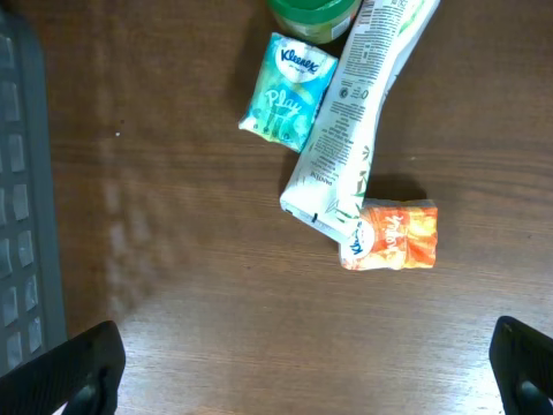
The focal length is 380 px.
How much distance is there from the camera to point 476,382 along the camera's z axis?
0.321m

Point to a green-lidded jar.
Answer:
[311, 12]

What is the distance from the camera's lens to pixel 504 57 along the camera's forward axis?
27.0 cm

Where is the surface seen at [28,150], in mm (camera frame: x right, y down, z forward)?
(-191, -44, 305)

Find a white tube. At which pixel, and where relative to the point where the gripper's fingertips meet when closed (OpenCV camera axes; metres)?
(353, 127), offset (0.045, -0.089, 0.157)

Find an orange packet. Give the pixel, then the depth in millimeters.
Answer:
[392, 236], 284 millimeters

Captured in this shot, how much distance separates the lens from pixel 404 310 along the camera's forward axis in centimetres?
31.9

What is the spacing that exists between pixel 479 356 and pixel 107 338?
0.329 metres

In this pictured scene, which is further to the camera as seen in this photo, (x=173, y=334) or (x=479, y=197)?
(x=173, y=334)

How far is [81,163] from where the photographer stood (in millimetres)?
341

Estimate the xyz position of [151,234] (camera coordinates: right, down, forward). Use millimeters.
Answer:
(-110, 24, 343)

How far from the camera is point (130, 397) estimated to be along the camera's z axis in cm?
37.9

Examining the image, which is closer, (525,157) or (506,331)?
(506,331)

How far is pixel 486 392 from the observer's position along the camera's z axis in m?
0.321

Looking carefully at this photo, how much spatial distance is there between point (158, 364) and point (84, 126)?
0.749 feet

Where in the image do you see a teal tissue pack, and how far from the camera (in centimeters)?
[288, 102], 26.9 centimeters

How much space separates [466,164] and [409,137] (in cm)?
5.1

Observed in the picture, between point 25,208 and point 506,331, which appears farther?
point 25,208

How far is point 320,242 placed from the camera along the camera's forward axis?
1.050 feet

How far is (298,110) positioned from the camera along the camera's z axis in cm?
27.1

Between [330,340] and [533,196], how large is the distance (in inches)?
8.35
